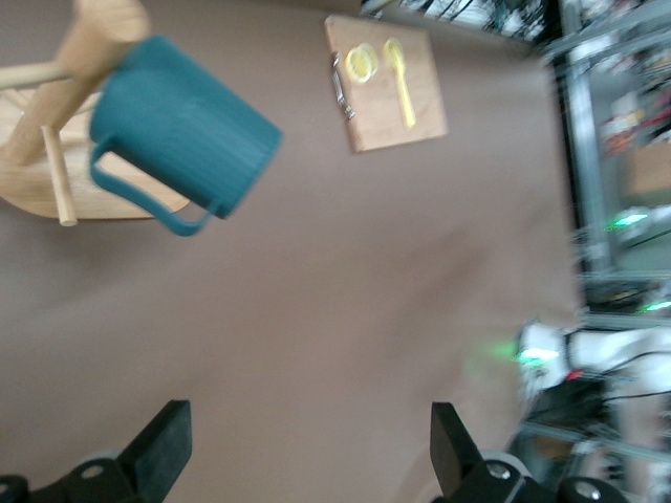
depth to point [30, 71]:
21.1 cm
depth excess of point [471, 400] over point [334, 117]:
30.0 cm
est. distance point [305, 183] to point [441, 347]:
51.3 cm
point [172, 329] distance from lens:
49.7 cm
